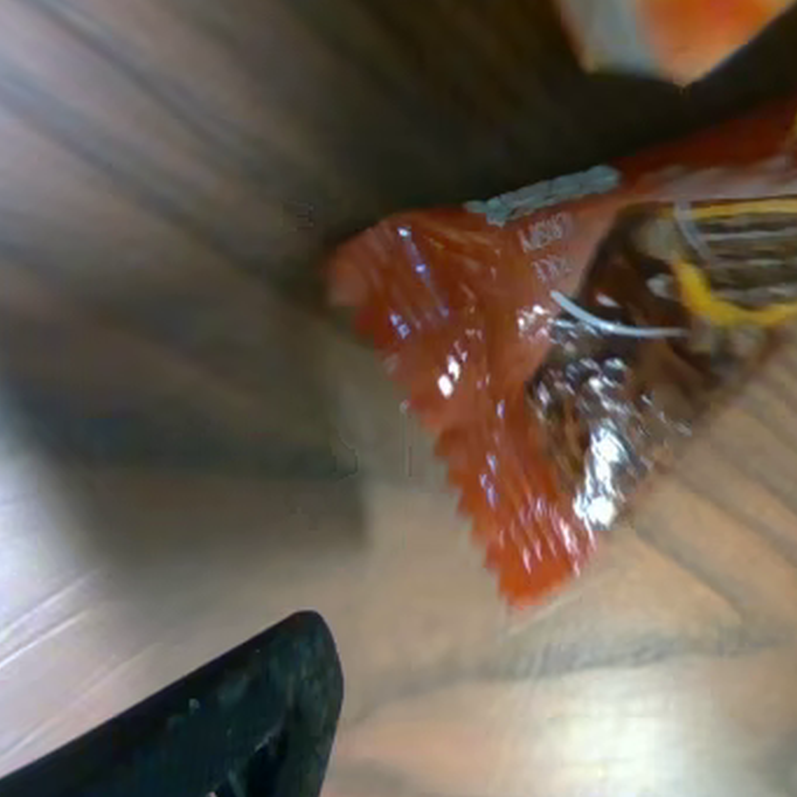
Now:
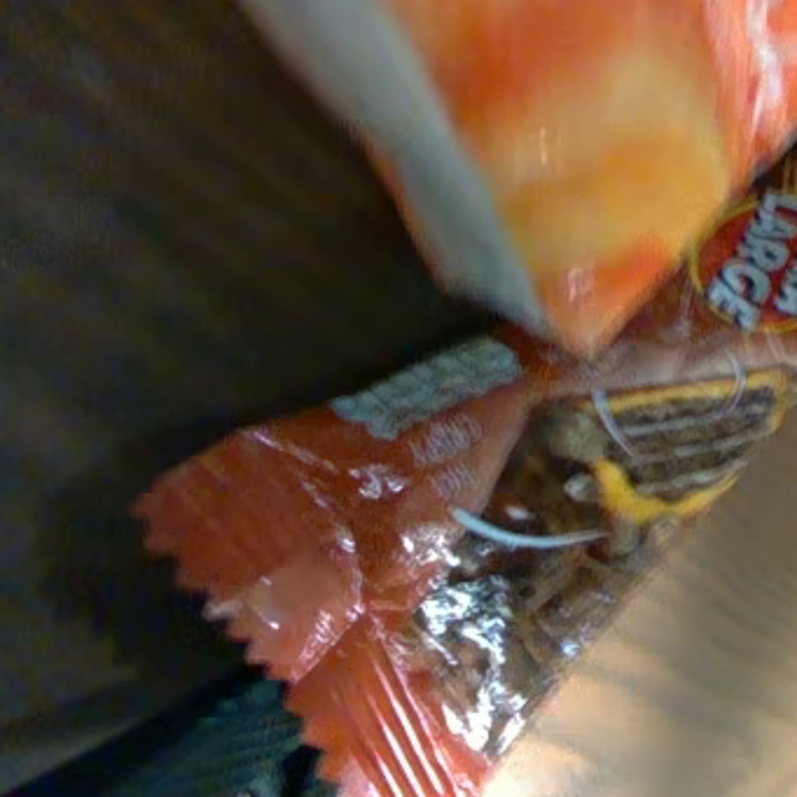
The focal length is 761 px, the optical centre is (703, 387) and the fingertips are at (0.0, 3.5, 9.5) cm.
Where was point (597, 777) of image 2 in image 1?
[741, 629]
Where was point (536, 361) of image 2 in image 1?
[634, 179]
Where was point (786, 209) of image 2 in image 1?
out of view
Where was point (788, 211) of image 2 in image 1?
out of view
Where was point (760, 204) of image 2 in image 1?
out of view
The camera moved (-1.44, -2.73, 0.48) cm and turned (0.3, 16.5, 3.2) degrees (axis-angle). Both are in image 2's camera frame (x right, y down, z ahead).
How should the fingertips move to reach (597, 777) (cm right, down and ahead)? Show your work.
Same point in image 1: (741, 629)
Lens distortion: small
Without the rotation = (741, 629) rotated by (-0.3, -16.5, -3.2) degrees = (533, 643)
Shift in y = 643 - 777 = -134 px
Pixels from centre = 643 - 387 = 256 px
Depth = (focal length · move down - pixels from centre · move ahead) / shift = (761 · (-2.73) - 256 · 0.48) / (-134) = (-2077.53 - 122.88) / (-134) = -2200.41 / (-134) = 16.4 cm
Right of the camera = (x - centre x) · depth / focal length = (597 - 703) · 16.4 / 761 = -2.3 cm
Down from the camera = (y - centre y) · depth / focal length = (777 - 387) · 16.4 / 761 = 8.4 cm
From the fingertips = (right, down, depth) - fingertips = (-2.3, 8.4, 16.4) - (0.0, 3.5, 9.5) = (-2.3, 4.9, 6.9) cm
Would closing now pinch that exact spot? no
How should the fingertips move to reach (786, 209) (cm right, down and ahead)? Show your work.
Same point in image 1: out of view, so can't triangulate
Depth ≈ 11.4 cm
Right of the camera = (x - centre x) · depth / focal length = (786 - 703) · 11.4 / 761 = 1.2 cm
Down from the camera = (y - centre y) · depth / focal length = (209 - 387) · 11.4 / 761 = -2.7 cm
From the fingertips = (right, down, depth) - fingertips = (1.2, -2.7, 11.4) - (0.0, 3.5, 9.5) = (1.2, -6.2, 1.9) cm
Would closing now pinch that exact spot? no
